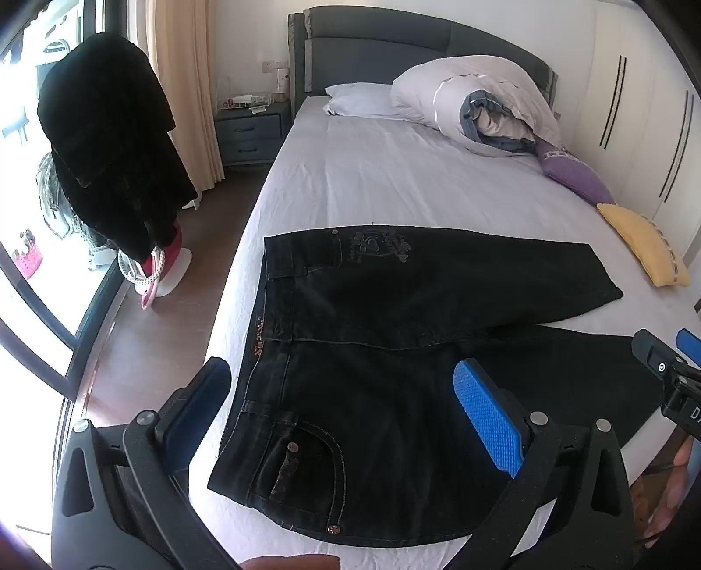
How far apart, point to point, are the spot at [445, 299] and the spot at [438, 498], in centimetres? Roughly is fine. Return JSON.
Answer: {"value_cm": 26}
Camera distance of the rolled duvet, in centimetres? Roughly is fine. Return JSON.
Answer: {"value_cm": 71}
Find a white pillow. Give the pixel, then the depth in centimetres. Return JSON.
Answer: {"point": [359, 99], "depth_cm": 115}
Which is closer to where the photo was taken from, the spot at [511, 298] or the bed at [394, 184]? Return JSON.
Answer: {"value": "spot at [511, 298]"}
